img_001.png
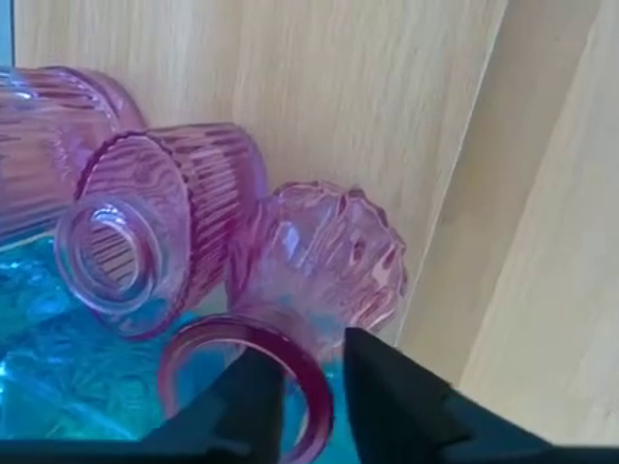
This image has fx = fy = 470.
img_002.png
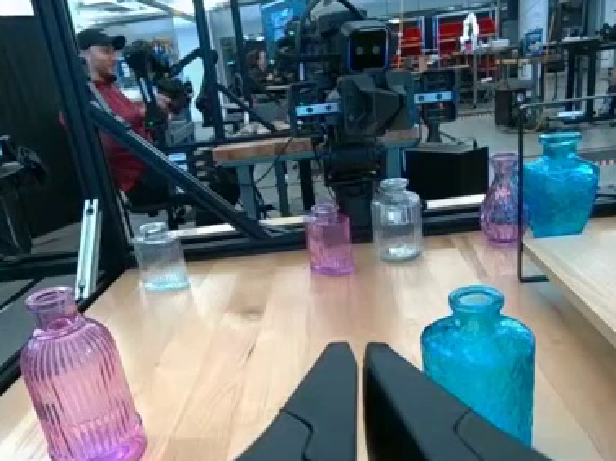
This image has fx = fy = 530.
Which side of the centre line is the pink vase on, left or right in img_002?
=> Left
